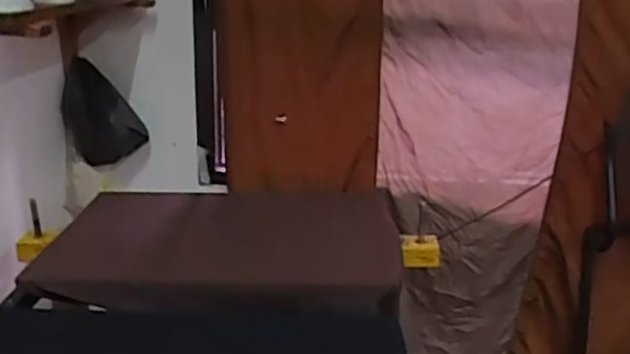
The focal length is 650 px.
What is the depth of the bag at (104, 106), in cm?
148.9
